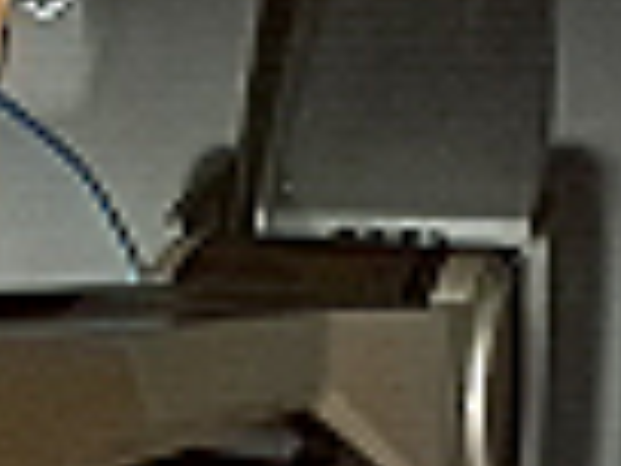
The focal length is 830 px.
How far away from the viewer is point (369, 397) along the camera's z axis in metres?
0.31

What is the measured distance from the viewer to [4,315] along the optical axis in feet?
0.66

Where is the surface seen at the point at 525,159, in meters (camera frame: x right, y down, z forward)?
(0.112, -0.038, 0.419)

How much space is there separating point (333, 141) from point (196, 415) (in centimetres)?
29.5

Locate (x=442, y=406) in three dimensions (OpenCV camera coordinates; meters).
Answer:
(0.057, 0.073, 0.349)

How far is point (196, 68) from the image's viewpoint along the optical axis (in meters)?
0.54

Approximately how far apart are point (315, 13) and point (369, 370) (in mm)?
287

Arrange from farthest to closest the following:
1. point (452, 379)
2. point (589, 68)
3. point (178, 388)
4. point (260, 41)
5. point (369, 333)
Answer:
point (260, 41)
point (589, 68)
point (452, 379)
point (369, 333)
point (178, 388)

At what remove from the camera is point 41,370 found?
17.8cm

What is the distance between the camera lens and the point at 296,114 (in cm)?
51.4

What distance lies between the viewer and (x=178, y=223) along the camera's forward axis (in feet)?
1.72

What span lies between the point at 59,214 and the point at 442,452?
33.6cm

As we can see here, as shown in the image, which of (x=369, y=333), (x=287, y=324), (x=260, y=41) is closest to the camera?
(x=287, y=324)

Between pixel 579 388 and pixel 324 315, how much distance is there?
0.15 meters

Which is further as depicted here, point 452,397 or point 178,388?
point 452,397

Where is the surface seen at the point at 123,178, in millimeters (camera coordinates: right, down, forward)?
(-120, -36, 554)

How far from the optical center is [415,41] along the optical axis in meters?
0.48

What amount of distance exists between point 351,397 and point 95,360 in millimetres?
137

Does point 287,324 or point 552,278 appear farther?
point 552,278

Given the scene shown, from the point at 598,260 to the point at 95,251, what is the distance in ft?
1.07

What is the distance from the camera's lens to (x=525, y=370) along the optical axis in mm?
381

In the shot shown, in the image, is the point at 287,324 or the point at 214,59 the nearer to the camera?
the point at 287,324

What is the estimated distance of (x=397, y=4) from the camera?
495mm
